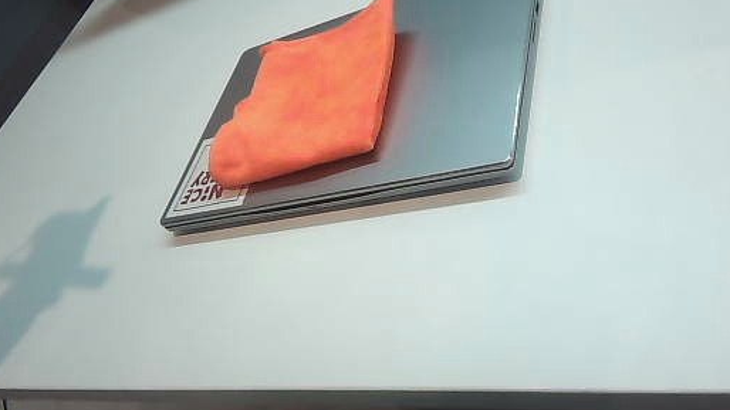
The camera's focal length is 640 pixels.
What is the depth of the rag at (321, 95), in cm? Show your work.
True size ≈ 16.4 cm
Endpoints: (211, 145), (393, 64)
Apparent size = √((393 − 211)² + (145 − 64)²) = 199 px
Depth = focal length × true size / apparent size = 640 × 16.4 / 199 = 52.7 cm
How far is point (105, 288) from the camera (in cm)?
57.7
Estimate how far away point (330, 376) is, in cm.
38.6
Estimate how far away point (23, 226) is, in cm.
75.3
